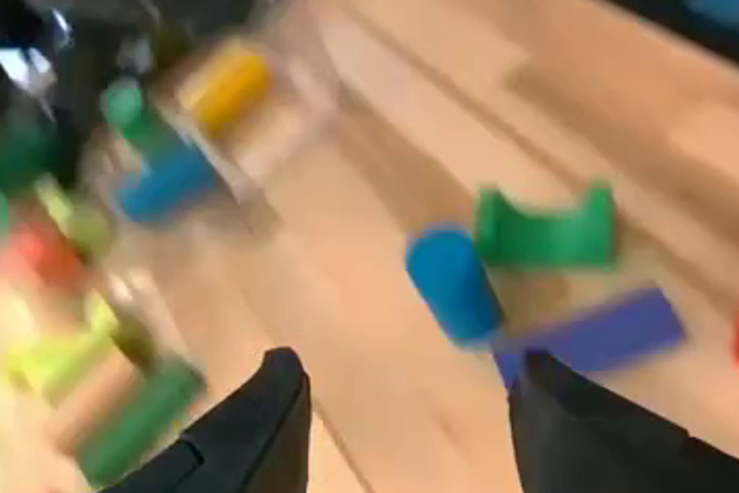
the blue cylinder located at [444, 262] span across (mm): 27
point-to-point distance the smooth green cylinder located at [170, 386]–the blue cylinder located at [444, 262] (mm): 168
farther from camera (the blue cylinder located at [444, 262] vs the smooth green cylinder located at [170, 386]): smooth green cylinder
